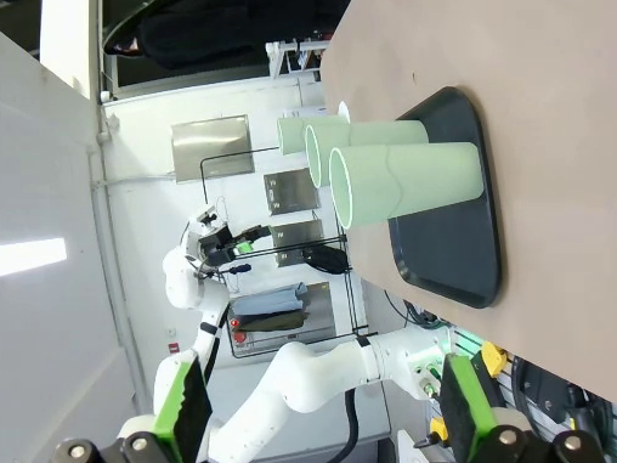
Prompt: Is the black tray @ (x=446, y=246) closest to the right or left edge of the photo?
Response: right

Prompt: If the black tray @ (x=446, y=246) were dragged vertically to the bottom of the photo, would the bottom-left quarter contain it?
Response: no

